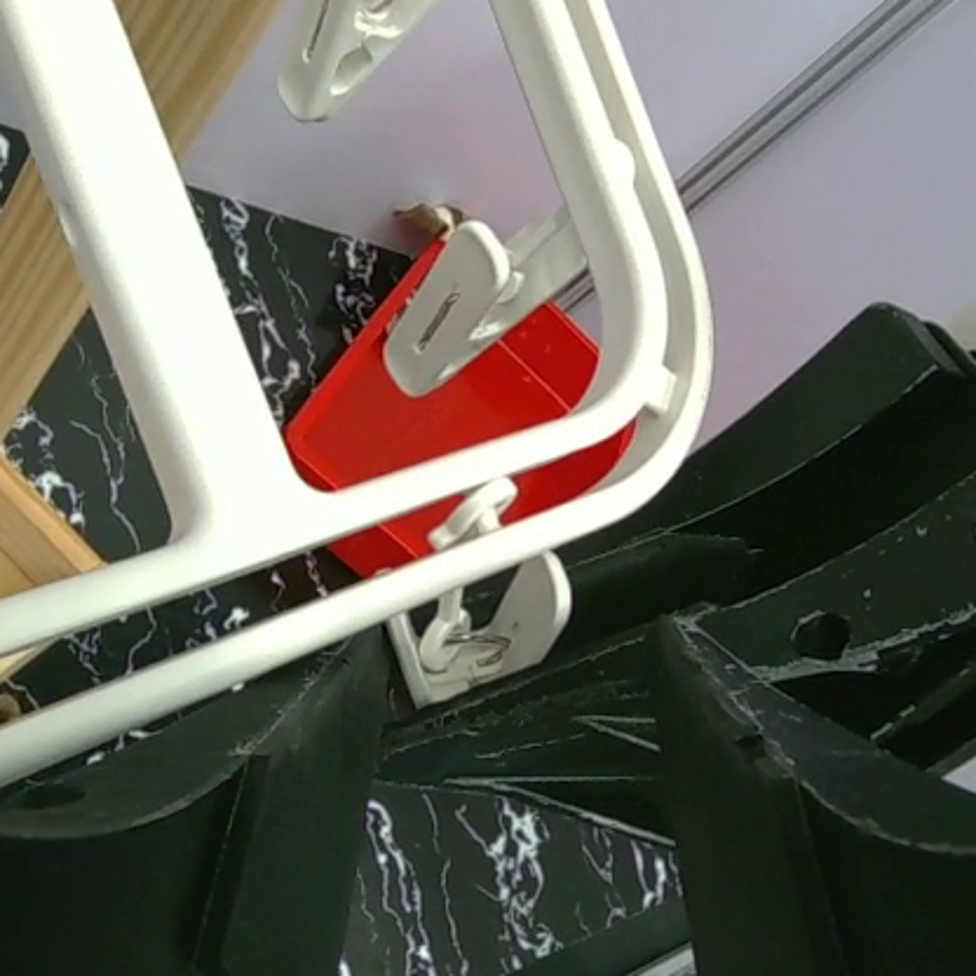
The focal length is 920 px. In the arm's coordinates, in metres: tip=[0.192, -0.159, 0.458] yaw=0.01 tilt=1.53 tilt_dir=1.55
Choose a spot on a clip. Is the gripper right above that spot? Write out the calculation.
Clip: pixel (531, 613)
Where the gripper would land: (428, 689)
Gap right in the image: about 0.010 m
Gap up in the image: about 0.013 m
Image right, in the arm's axes = (cos(yaw), sin(yaw)) = (cos(0.01), sin(0.01)) = (1.000, 0.010)
Image up, in the arm's axes = (-sin(yaw), cos(yaw)) = (-0.010, 1.000)
Move = gap right * image right + gap up * image up = 0.010 * (1.000, 0.010) + 0.013 * (-0.010, 1.000) = (0.010, 0.013) m
Target = tip + move = (0.192, -0.159) + (0.010, 0.013) = (0.202, -0.146) m
Distance to move = sqrt(0.010^2 + 0.013^2) = 0.016 m
Lined up (within 0.02 m)? 0.016 < 0.02, so yes
